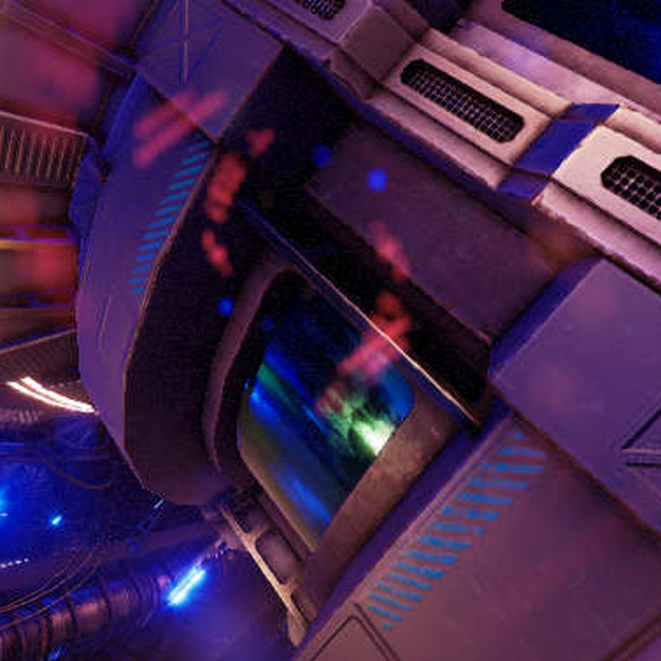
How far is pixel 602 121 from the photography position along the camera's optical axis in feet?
5.73

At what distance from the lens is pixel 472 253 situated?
2417 millimetres

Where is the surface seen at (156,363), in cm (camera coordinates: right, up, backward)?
(-106, -18, -338)

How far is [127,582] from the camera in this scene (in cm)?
2034

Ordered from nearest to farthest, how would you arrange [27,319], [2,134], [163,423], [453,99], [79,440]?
[453,99] < [2,134] < [163,423] < [27,319] < [79,440]

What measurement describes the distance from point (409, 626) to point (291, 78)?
225 cm

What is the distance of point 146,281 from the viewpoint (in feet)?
9.63

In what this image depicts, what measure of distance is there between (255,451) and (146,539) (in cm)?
2050

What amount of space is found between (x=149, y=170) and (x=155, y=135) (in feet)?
0.61

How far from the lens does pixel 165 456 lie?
14.2 ft

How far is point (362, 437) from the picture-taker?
3.19 metres

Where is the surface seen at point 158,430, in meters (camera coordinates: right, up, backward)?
(-1.21, -0.67, -3.95)

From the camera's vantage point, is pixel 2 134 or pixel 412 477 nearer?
pixel 412 477

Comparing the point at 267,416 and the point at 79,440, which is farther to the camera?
the point at 79,440

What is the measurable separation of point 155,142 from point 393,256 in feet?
4.54

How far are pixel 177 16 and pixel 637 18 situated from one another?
2.29m

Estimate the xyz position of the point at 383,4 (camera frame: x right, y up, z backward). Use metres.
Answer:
(0.21, 1.31, -2.10)

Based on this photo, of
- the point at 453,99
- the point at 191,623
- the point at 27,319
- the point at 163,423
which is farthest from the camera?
the point at 191,623

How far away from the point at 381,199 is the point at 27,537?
1664 inches

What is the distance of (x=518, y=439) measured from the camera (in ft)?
6.36

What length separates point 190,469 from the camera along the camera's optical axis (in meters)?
4.71

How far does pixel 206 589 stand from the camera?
2450 cm

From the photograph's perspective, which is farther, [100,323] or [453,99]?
[100,323]
